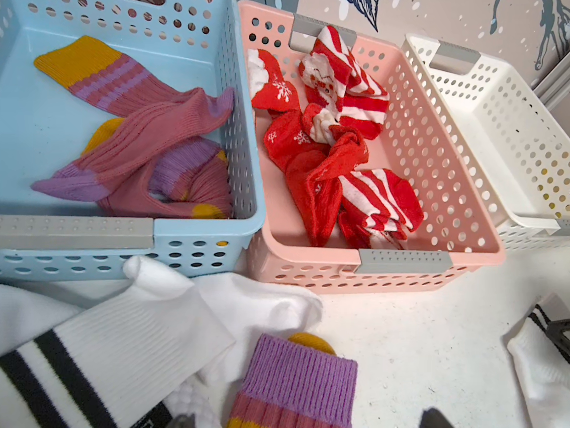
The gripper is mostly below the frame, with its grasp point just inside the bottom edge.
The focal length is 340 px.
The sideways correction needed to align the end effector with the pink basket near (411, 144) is 13cm to the right.
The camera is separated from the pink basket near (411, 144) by 39cm.
